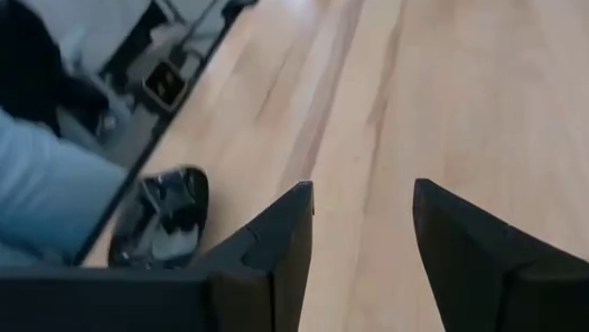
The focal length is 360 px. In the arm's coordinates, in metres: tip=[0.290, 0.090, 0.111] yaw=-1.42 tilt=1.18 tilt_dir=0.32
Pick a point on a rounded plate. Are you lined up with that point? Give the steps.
Rounded plate: pixel (161, 219)
Spot straight below the gripper: (429, 317)
Error right in the picture ~ -0.163 m
Error up in the picture ~ 0.070 m
Picture right, in the arm's axes = (cos(yaw), sin(yaw)) = (cos(-1.42), sin(-1.42)) = (0.150, -0.989)
Picture up, in the arm's axes = (-sin(yaw), cos(yaw)) = (0.989, 0.150)
Move = error right * picture right + error up * picture up = -0.163 * (0.150, -0.989) + 0.070 * (0.989, 0.150) = (0.045, 0.172) m
Target = tip + move = (0.290, 0.090) + (0.045, 0.172) = (0.335, 0.262) m
Length of the move = sqrt(0.045**2 + 0.172**2) = 0.178 m
Lined up (within 0.02 m)? 0.178 >= 0.02, so no
